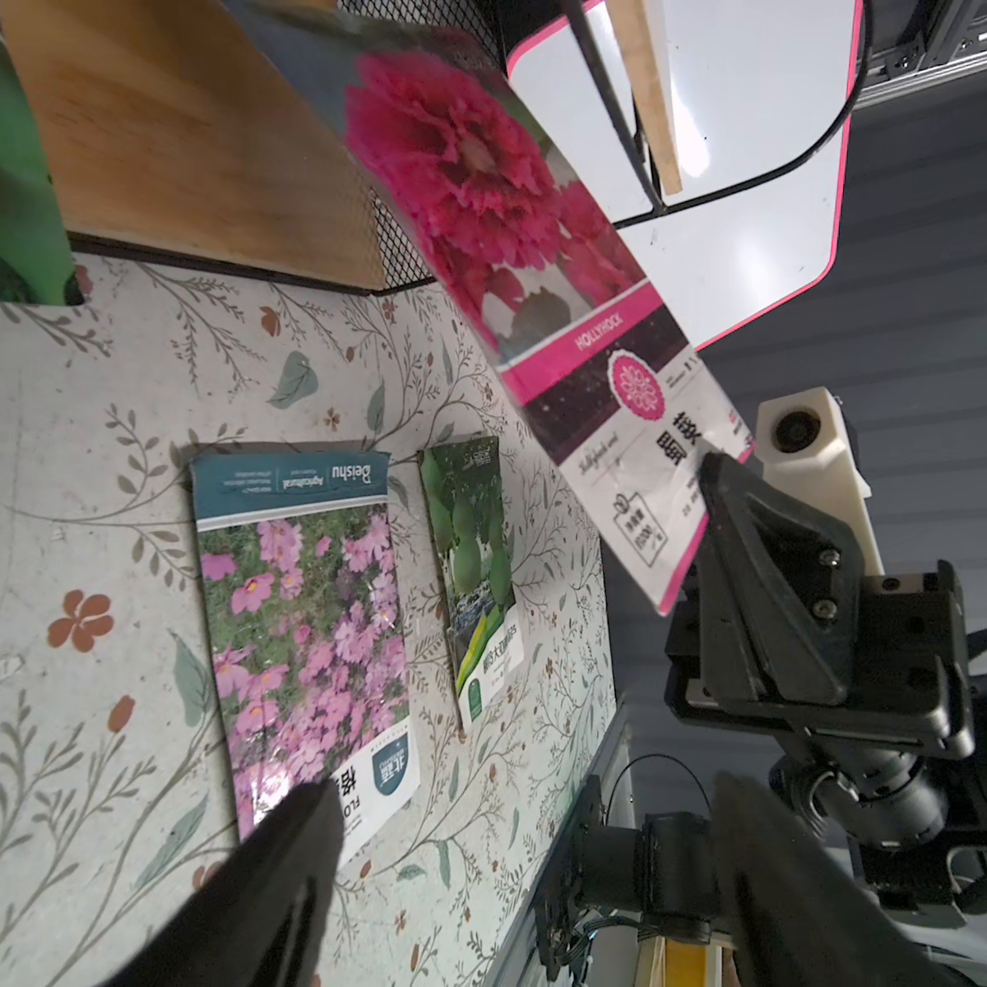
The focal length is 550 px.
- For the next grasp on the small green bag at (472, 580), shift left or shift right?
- left
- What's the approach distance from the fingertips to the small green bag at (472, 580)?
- 25.4 centimeters
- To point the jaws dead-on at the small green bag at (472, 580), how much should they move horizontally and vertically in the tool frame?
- 3.2 centimeters left, then 13.5 centimeters down
